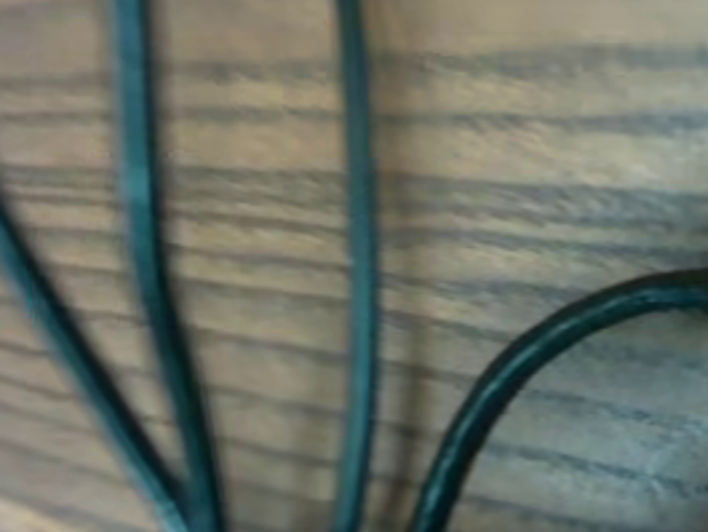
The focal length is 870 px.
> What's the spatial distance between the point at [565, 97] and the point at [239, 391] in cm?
6.5 centimeters
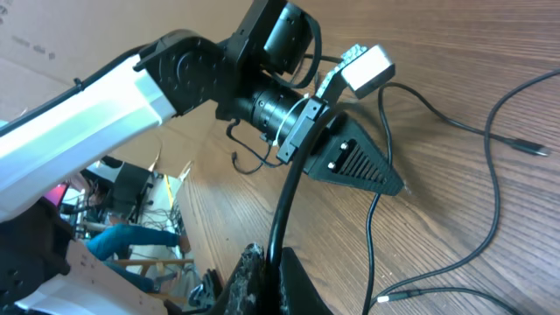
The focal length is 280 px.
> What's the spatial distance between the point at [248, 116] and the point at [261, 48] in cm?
6.8 centimeters
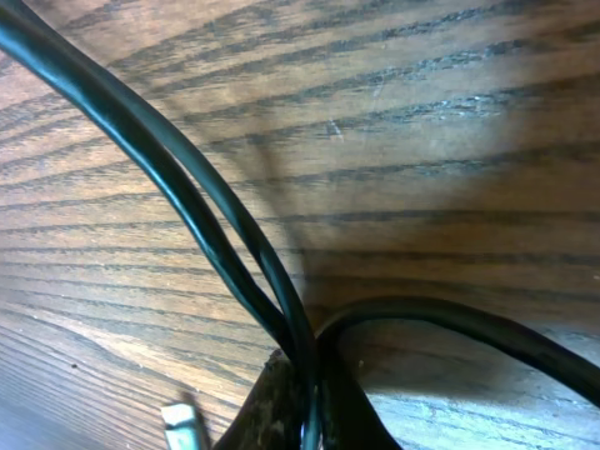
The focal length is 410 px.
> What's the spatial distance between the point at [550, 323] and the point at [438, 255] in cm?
2.2 centimeters
